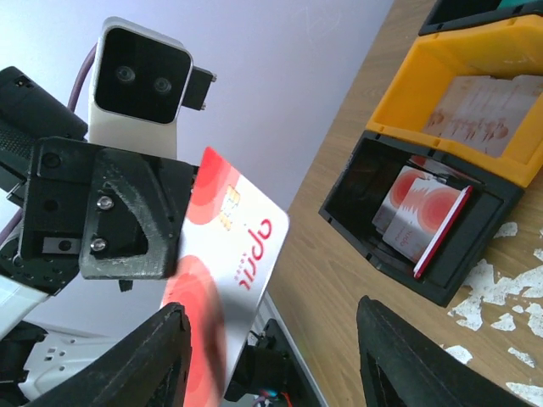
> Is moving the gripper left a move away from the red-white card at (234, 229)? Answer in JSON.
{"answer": false}
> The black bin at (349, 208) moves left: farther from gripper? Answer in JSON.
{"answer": false}
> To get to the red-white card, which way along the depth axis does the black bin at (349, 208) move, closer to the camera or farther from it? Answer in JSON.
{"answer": "closer"}
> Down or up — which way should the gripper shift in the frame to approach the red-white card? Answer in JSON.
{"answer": "up"}
